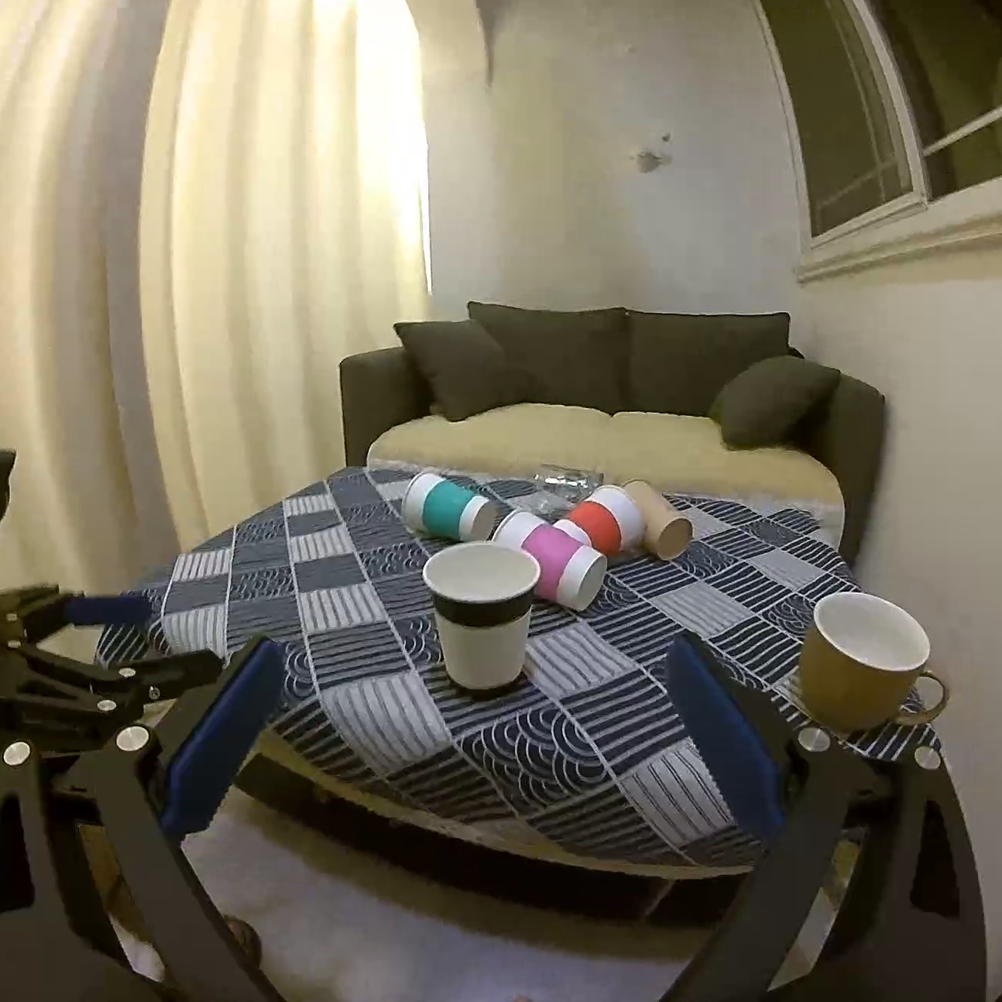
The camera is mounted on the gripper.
If a sonar at the camera pinged, whose echo would come back first, the brown paper cup at (667,531) or the black-banded white paper cup at (482,584)?
The black-banded white paper cup.
Which way, left or right in the camera's view, would the brown paper cup at (667,531) move if kicked on the side turned toward the black-banded white paper cup at (482,584)?
Right.
Cropping steadily from the right border, which object starts losing pixels first: the brown paper cup at (667,531) or the tan mug at (861,660)?
The tan mug.
In the camera's view, should the gripper head right or left to get from the black-banded white paper cup at (482,584) to the tan mug at (861,660)?
Right.
